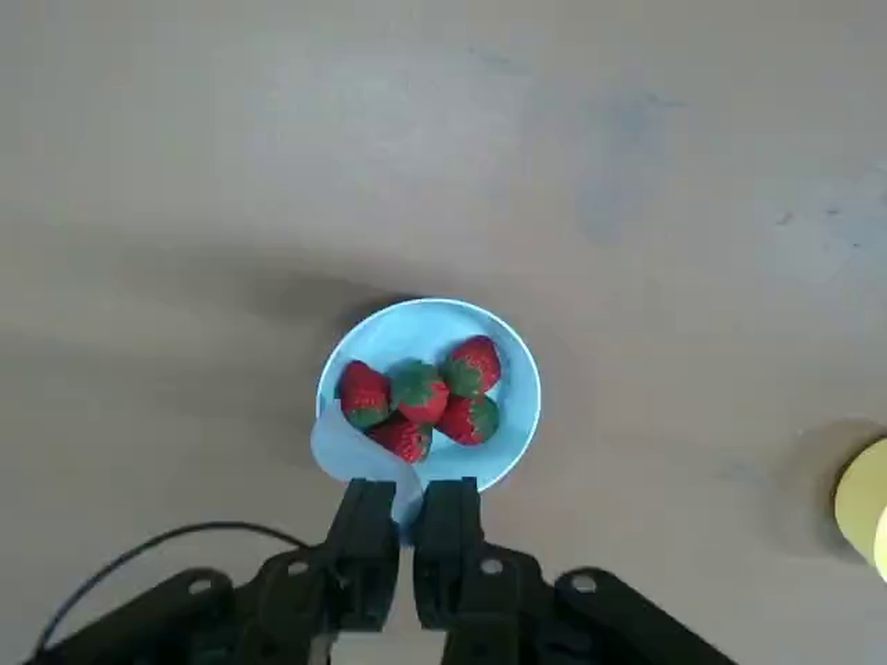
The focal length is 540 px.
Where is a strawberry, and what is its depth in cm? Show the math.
Location: (473, 370)
Endpoints: (460, 343), (485, 393)
Size in pixels = √((485 - 460)² + (393 - 343)²) = 56 px
Physical size ≈ 3.1 cm
Depth = focal length × physical size / size in pixels = 540 × 3.1 / 56 = 29.9 cm
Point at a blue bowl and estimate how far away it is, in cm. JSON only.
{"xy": [423, 329], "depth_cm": 30.8}
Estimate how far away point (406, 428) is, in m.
0.300
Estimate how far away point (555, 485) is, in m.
0.365
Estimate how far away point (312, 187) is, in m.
0.289
